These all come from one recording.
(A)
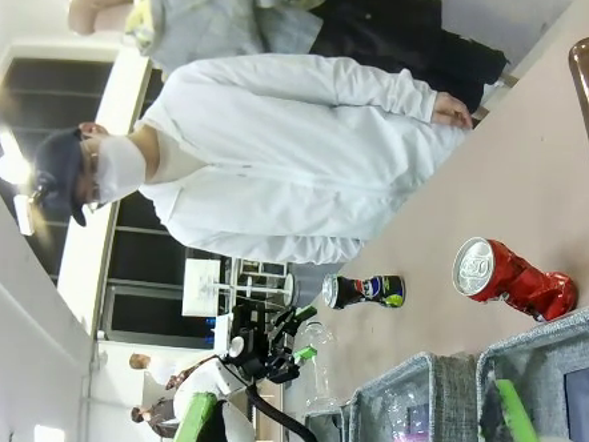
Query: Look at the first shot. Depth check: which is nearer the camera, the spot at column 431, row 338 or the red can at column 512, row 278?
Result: The red can at column 512, row 278, I think.
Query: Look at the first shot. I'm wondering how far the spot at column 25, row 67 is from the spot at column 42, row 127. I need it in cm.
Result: I'd say 83.7 cm.
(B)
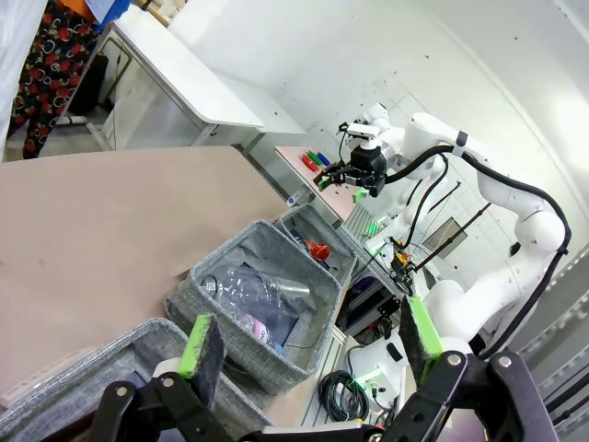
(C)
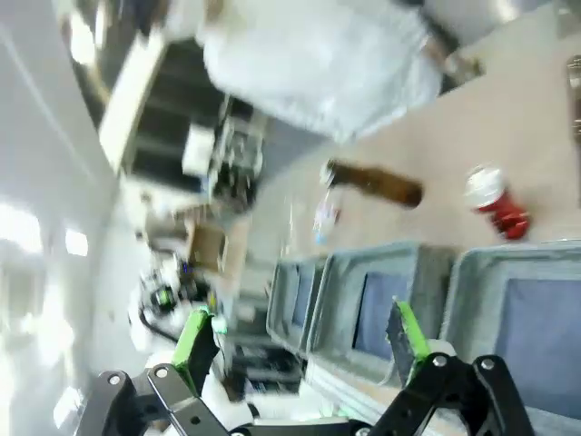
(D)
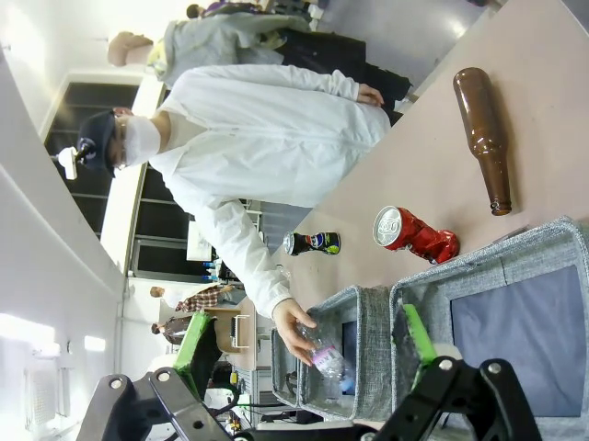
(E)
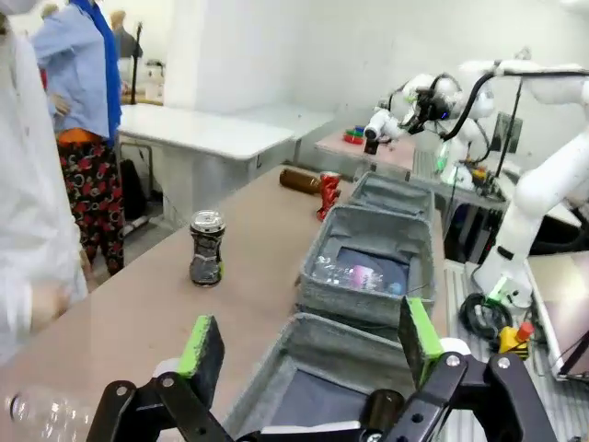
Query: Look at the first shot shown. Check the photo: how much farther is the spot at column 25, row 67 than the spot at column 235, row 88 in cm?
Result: Around 446.1 cm deeper.
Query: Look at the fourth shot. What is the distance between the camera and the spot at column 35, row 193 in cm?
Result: 223.5 cm or so.
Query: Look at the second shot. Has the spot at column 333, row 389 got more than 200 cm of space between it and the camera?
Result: no
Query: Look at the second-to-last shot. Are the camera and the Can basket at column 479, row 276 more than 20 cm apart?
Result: yes
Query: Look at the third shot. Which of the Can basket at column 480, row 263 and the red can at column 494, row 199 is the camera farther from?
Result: The Can basket is more distant.
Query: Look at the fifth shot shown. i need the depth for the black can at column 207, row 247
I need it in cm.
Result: About 53.5 cm from the camera.
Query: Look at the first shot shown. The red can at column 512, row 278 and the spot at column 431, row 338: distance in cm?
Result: ~31.7 cm
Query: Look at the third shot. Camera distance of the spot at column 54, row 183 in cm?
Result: About 265.3 cm from the camera.
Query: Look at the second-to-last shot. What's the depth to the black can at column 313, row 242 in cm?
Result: The black can at column 313, row 242 sits about 80.5 cm away.
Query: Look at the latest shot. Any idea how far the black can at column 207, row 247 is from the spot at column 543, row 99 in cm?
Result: Just about 87.9 cm.
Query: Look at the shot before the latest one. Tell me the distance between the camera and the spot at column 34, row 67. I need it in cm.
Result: About 318.9 cm.
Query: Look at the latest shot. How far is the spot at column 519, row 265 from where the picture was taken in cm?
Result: I'd say 79.1 cm.
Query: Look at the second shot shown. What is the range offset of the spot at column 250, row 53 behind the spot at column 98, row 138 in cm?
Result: It's 33.5 cm farther away.
